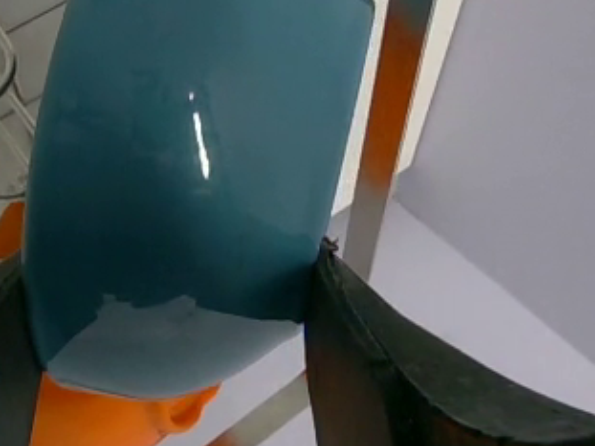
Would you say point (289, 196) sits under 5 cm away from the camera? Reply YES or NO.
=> NO
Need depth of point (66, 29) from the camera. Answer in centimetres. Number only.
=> 11
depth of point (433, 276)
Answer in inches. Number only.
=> 22
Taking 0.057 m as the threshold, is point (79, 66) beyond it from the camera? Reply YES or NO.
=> YES
